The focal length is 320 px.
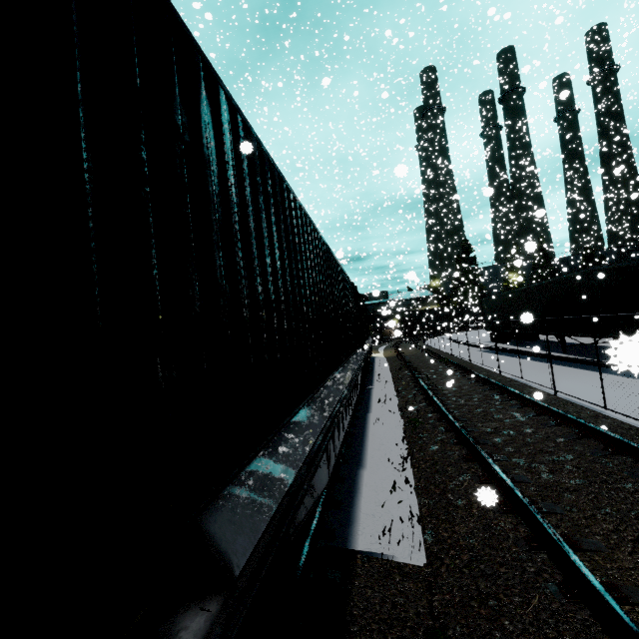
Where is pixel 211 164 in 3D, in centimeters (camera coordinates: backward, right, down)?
(-183, -62, -89)

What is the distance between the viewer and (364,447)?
6246 millimetres

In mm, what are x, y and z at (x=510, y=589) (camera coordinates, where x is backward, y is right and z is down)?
(-2734, 1636, 2311)

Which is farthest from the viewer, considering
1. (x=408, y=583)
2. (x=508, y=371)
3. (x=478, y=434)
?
(x=508, y=371)

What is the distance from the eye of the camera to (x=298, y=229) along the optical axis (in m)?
3.94

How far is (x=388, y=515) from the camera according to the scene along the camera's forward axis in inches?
159

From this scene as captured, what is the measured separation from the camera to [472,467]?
16.2 ft

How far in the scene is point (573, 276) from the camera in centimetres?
1374

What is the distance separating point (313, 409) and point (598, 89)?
837 inches

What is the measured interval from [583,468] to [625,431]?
2096 millimetres

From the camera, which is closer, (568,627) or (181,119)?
(181,119)

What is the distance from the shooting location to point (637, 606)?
2432 mm

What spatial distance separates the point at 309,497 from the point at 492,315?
86.4ft

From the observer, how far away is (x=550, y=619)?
2402 mm

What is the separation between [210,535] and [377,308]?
70.2 meters

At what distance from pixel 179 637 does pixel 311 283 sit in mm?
3574

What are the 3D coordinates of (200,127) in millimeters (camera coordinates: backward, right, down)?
(-1755, -655, -1056)

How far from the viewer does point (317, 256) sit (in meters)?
5.04

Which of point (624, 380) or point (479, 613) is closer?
point (479, 613)

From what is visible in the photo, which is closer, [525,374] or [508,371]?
[525,374]

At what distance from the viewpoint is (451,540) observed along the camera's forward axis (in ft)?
11.5

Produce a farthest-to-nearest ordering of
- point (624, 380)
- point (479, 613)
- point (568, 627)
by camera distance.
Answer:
1. point (624, 380)
2. point (479, 613)
3. point (568, 627)

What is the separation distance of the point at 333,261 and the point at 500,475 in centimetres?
486
